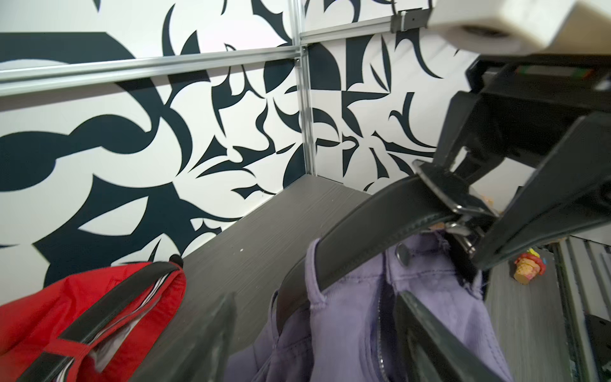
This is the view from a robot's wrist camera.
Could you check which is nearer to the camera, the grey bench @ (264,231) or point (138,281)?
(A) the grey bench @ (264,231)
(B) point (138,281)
B
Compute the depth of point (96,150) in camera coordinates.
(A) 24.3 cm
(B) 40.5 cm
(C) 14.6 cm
B
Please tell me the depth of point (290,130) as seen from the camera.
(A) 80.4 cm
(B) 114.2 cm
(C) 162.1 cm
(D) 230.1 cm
A
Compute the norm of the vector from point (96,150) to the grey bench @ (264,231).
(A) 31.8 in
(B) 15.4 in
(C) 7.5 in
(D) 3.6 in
B
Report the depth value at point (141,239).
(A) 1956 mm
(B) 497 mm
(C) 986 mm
B
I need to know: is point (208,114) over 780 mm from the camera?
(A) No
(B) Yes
A
